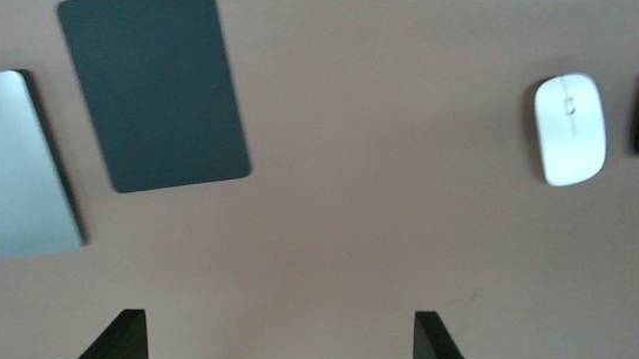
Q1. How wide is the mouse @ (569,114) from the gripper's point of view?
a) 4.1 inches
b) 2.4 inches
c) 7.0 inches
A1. b) 2.4 inches

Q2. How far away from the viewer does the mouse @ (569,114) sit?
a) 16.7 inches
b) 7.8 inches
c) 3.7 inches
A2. a) 16.7 inches

